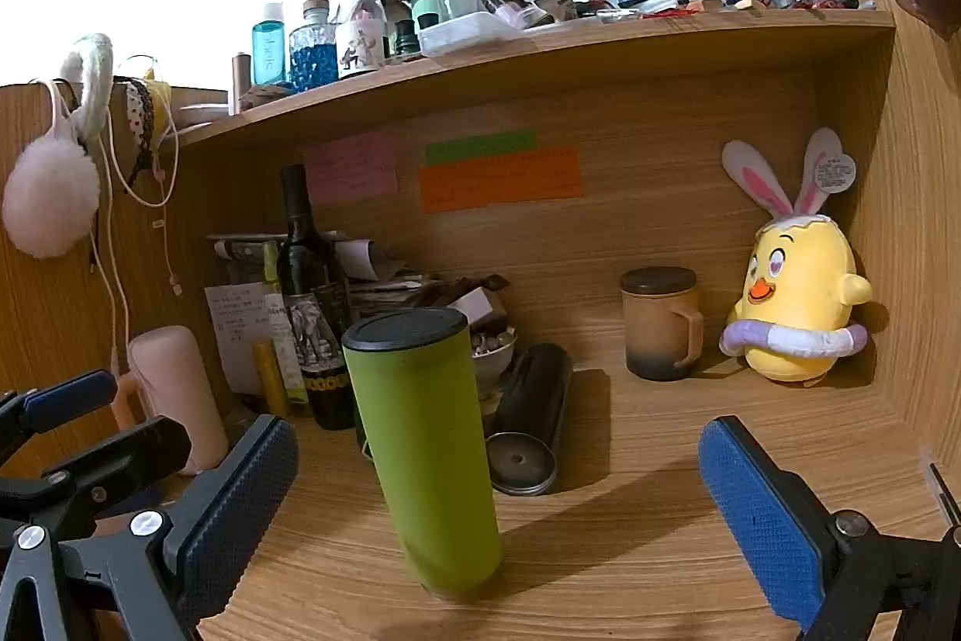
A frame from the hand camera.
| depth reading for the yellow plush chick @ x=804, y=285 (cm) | 39.3 |
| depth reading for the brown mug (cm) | 48.9 |
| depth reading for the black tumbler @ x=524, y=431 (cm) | 35.5 |
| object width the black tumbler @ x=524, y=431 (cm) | 5.7 |
